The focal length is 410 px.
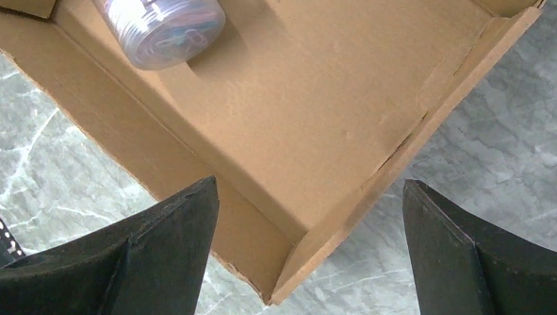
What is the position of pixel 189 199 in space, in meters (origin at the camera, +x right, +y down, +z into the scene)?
(-0.026, 0.012, 0.125)

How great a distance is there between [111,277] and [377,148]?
18.1 cm

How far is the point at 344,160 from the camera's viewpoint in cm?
24.5

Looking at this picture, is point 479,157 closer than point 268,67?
Yes

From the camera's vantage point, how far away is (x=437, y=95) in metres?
0.219

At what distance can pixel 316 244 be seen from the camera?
0.684ft

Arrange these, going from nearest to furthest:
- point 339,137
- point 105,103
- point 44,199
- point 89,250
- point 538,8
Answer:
point 89,250
point 538,8
point 339,137
point 105,103
point 44,199

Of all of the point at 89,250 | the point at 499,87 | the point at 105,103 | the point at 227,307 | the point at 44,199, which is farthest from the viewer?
the point at 44,199

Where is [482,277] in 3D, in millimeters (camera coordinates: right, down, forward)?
(37, 22, 72)

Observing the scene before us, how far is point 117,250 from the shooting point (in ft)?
0.287

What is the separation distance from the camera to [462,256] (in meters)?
0.082

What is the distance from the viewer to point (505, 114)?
209mm

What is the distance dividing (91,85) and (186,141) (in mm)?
68

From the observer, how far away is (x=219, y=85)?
265 mm

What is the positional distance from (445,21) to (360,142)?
0.272 ft

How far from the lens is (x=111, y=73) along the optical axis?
0.292 meters

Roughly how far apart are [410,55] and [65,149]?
0.842 feet

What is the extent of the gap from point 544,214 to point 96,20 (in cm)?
31.0

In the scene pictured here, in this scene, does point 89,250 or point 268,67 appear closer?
point 89,250

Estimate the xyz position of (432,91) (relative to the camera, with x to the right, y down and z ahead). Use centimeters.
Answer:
(8.6, -3.7, 22.0)

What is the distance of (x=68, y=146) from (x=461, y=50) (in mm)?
281

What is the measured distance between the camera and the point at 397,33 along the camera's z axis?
221 millimetres

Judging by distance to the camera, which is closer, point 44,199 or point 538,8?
point 538,8
